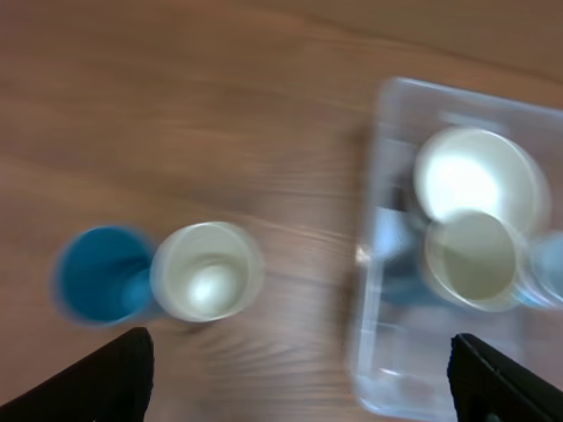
Query: How far from the camera would you say the spot at pixel (x=40, y=131) is (centimetres)? Just the number.
Result: 56
Query: Say whether the spot at pixel (x=443, y=269) sits closer to the lens than the spot at pixel (x=330, y=361) does.
Result: yes
Query: Guess how far the spot at pixel (x=558, y=386) is from the lens. Report lengths in centimetres. Just the number.
Result: 50
Query: Is the spot at pixel (x=167, y=287) more in the foreground than the spot at pixel (x=323, y=373)?
Result: yes
Query: What depth would a depth sensor at the camera report for the spot at pixel (x=188, y=38) (centimetres)? Just the number.
Result: 63
